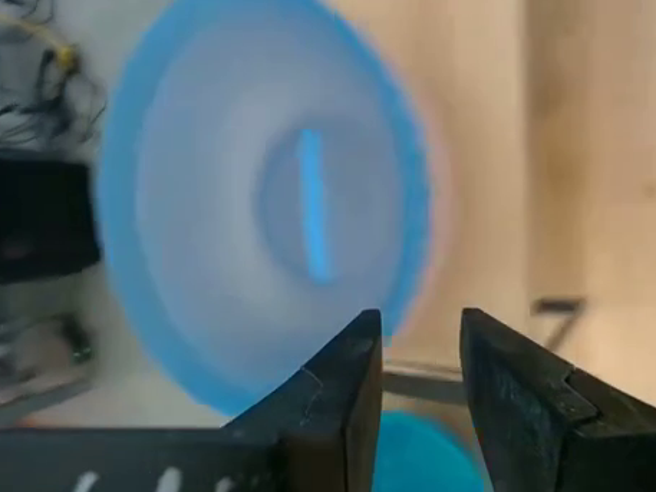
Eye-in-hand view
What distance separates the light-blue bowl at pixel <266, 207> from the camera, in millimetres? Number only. 270
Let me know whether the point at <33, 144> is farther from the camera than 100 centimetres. Yes.
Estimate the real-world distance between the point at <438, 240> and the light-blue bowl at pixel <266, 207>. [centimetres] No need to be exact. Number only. 10
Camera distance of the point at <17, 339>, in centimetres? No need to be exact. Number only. 237
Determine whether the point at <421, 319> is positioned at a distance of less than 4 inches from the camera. No.
